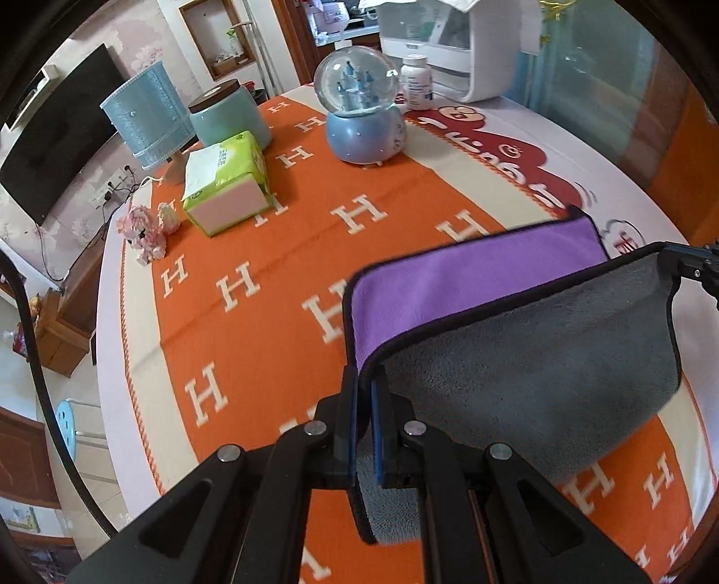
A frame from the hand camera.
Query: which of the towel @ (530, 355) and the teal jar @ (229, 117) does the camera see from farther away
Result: the teal jar
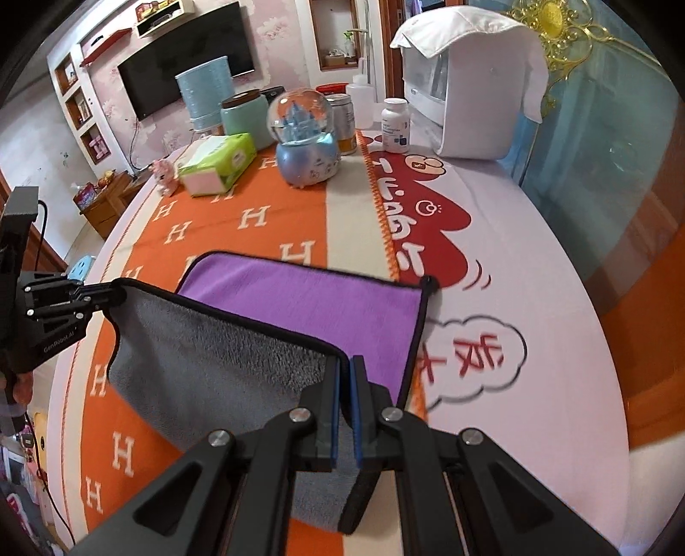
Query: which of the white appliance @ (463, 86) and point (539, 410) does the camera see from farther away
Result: the white appliance @ (463, 86)
